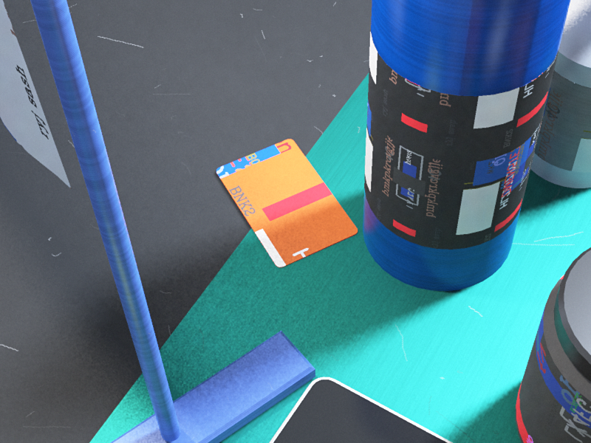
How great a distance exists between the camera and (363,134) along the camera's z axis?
0.644 metres

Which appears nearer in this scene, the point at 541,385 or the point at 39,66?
the point at 541,385

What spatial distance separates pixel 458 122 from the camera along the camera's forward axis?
0.460 m

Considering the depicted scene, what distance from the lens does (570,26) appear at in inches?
21.27

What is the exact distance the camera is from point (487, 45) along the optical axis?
1.387 feet

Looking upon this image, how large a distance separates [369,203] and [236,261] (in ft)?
0.285

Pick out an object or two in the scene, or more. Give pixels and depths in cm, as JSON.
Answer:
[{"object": "card", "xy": [286, 202], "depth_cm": 61.0}]

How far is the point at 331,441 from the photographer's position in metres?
0.506

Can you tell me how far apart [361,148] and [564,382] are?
0.802 feet

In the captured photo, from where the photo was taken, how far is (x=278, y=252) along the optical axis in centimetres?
58.7

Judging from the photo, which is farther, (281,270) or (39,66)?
(39,66)

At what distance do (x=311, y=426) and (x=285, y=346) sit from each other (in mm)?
47

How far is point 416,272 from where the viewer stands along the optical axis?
560 mm

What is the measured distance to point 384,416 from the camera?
1.687 feet

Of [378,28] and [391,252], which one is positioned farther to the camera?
[391,252]

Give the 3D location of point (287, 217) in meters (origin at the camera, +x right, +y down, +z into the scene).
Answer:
(-0.005, -0.002, 0.603)

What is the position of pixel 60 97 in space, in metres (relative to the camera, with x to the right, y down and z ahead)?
(-0.073, -0.039, 0.314)

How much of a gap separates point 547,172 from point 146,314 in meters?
0.297
